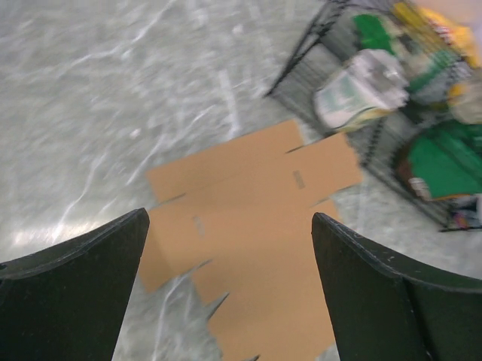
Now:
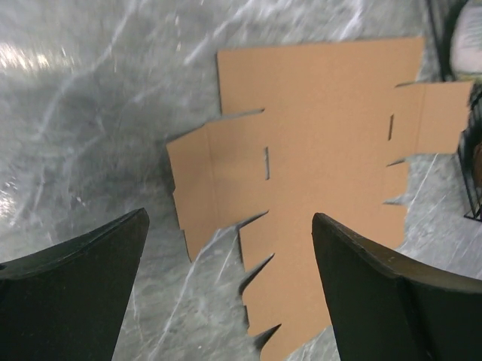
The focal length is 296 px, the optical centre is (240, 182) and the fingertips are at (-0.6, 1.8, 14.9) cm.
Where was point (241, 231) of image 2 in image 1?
[193, 276]
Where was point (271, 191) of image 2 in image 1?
[208, 244]
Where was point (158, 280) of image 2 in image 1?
[139, 320]
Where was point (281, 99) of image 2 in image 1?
[196, 185]
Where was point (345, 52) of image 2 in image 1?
[235, 145]
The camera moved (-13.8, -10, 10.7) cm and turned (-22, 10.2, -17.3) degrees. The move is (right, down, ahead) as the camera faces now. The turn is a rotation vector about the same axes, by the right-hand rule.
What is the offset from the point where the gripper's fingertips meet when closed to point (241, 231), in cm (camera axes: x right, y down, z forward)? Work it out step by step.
In image 1: (193, 276)
Lens distortion: small
Without the rotation = (193, 276) rotated by (22, -10.2, 17.3) degrees = (130, 136)
Shift in x = 130 − 241 = -111 px
Pixels from centre = 130 − 240 = -110 px
Depth = (focal length × move right − pixels from centre × move ahead) ÷ shift = (296 × (-13.8) − (-110) × 10.7) ÷ (-111) = (-4084.8 − (-1177)) ÷ (-111) = -2907.8 ÷ (-111) = 26.2 cm
Right of the camera = (x − centre x) × depth ÷ focal length = (241 − 240) × 26.2 ÷ 296 = 0.1 cm
Down from the camera = (y − centre y) × depth ÷ focal length = (231 − 182) × 26.2 ÷ 296 = 4.3 cm
From the fingertips = (right, down, depth) − fingertips = (0.1, 4.3, 26.2) − (-0.6, 1.8, 14.9) = (0.7, 2.5, 11.3) cm
Is that point where the fingertips would close? no
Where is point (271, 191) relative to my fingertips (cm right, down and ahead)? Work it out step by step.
In image 1: (208, 244)
Lens distortion: small
Without the rotation = (208, 244) rotated by (22, -10.2, 17.3) degrees = (153, 109)
Shift in x = 153 − 271 = -118 px
Pixels from centre = 153 − 240 = -87 px
Depth = (focal length × move right − pixels from centre × move ahead) ÷ shift = (296 × (-13.8) − (-87) × 10.7) ÷ (-118) = (-4084.8 − (-930.9)) ÷ (-118) = -3153.9 ÷ (-118) = 26.7 cm
Right of the camera = (x − centre x) × depth ÷ focal length = (271 − 240) × 26.7 ÷ 296 = 2.8 cm
Down from the camera = (y − centre y) × depth ÷ focal length = (191 − 182) × 26.7 ÷ 296 = 0.8 cm
From the fingertips = (right, down, depth) − fingertips = (2.8, 0.8, 26.7) − (-0.6, 1.8, 14.9) = (3.4, -1.0, 11.8) cm
Is that point where the fingertips would close? no
